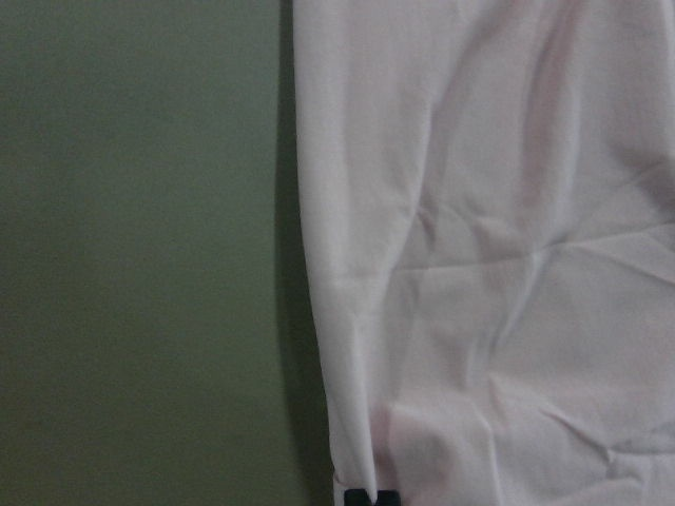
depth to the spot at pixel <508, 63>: 18.9 cm
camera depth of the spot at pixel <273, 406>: 16.6 cm
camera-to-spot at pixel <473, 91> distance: 18.6 cm
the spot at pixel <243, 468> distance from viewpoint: 16.2 cm
